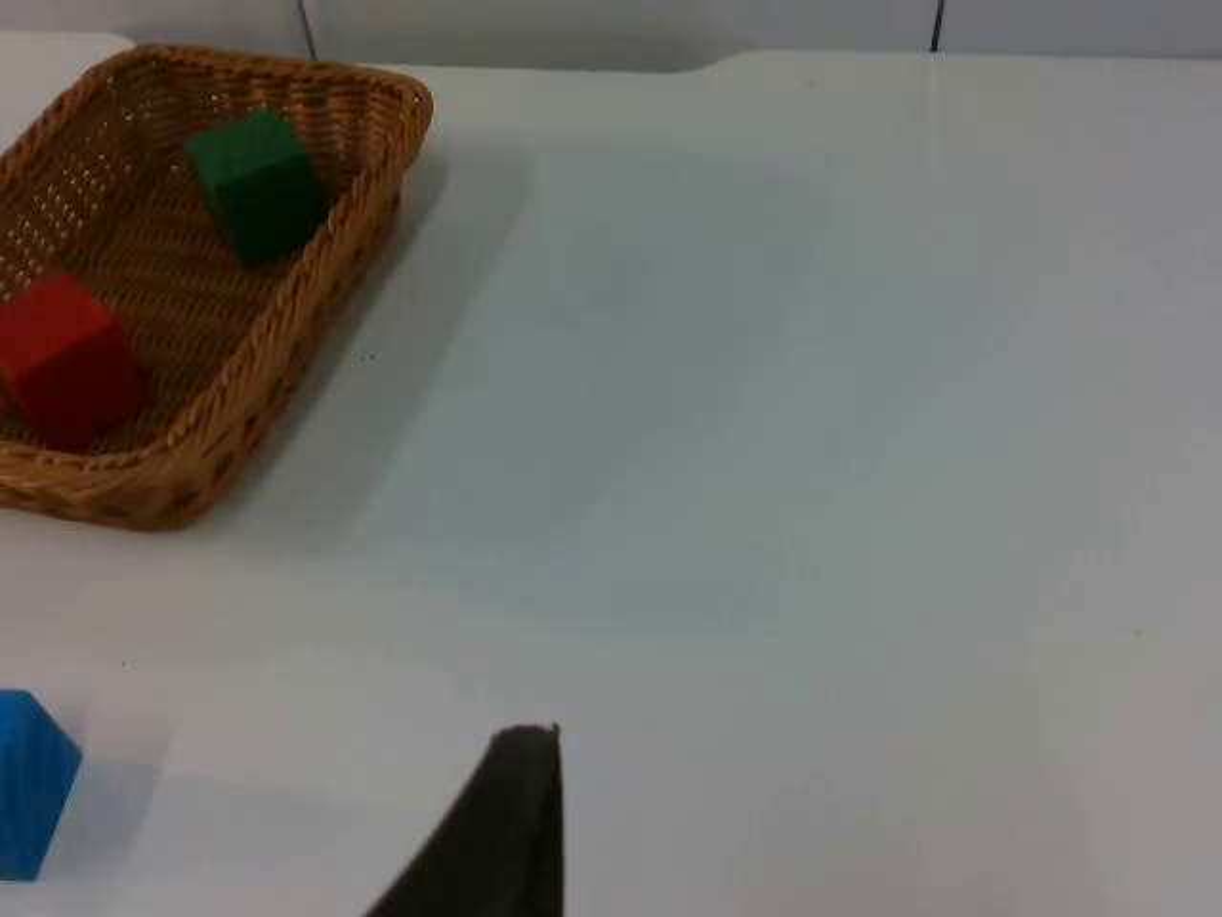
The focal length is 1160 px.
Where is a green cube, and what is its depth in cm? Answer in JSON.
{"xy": [252, 163], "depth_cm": 55.8}
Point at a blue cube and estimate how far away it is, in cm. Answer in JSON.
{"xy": [41, 759], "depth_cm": 40.6}
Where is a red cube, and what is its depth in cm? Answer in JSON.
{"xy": [69, 371], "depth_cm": 48.9}
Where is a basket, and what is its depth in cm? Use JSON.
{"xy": [104, 205], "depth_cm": 61.7}
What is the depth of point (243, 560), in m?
0.488
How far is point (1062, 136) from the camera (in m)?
0.643
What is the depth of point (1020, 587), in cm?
45.9
